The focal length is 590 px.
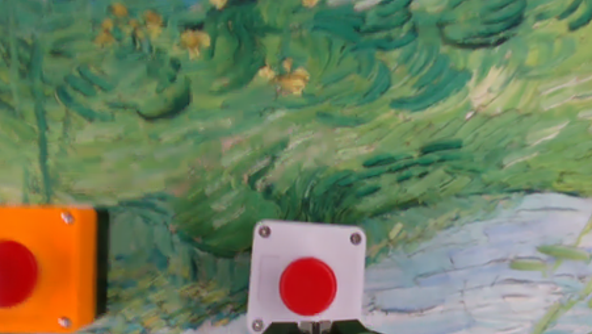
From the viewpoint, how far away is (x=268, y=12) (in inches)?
17.81

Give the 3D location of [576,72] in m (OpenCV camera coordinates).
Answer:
(0.214, -0.071, 0.447)

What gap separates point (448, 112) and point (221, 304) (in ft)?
0.731

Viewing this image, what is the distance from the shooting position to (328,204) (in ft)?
1.453

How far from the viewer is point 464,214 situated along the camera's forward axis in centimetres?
44.1

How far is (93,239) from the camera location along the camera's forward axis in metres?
0.407

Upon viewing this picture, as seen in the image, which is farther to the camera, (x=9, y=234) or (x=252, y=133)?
(x=252, y=133)

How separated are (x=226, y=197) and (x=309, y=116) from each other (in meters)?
0.087

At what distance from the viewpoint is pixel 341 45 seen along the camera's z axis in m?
0.450

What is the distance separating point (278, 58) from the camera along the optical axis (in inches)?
17.73

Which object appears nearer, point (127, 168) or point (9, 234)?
point (9, 234)

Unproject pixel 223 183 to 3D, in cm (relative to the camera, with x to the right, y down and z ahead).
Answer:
(-5.4, 1.2, 44.5)

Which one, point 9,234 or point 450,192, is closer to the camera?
point 9,234

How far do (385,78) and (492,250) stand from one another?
0.502 ft

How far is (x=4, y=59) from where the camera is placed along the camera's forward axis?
0.452m

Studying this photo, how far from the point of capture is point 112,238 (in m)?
0.443

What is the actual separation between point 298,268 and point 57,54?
0.828 ft

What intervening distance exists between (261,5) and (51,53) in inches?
6.30

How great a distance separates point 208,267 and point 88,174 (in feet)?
0.368

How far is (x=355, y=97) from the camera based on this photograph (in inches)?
17.62

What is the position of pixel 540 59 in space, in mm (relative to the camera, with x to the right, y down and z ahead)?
(186, -81, 448)
